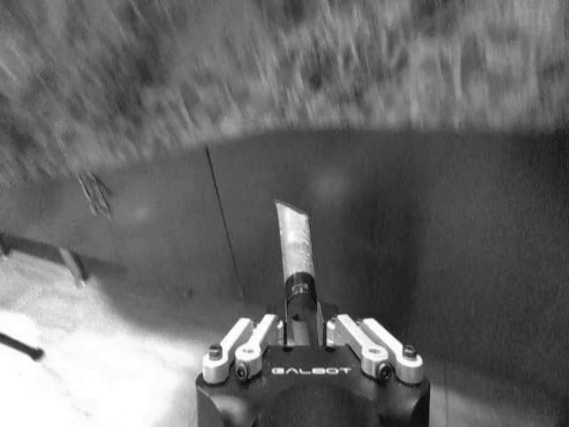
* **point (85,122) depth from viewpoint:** 40 cm
